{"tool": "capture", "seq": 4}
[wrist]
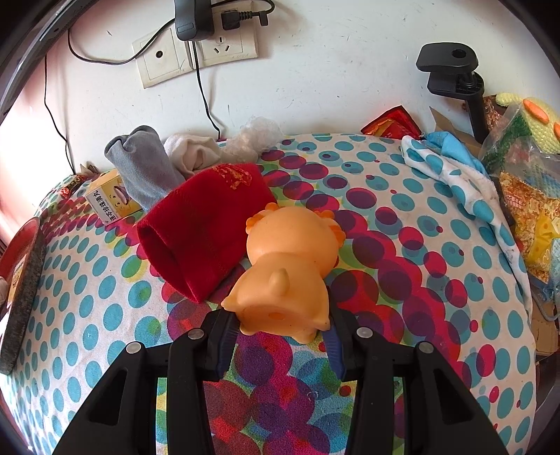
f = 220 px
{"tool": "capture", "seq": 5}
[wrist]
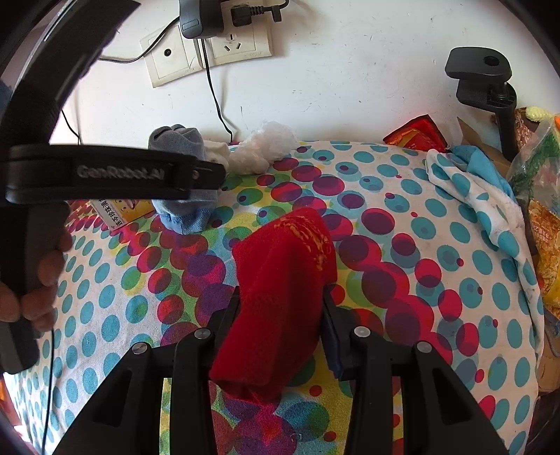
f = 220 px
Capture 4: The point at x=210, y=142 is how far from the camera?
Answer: 8.0 in
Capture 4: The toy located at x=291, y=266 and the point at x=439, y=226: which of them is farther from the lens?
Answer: the point at x=439, y=226
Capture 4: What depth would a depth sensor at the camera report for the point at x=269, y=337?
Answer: 4.5 in
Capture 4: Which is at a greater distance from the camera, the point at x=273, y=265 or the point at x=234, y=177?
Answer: the point at x=234, y=177
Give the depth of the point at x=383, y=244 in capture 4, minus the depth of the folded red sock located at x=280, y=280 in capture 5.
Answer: 2.8 in
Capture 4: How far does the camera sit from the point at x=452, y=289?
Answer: 4.5 in
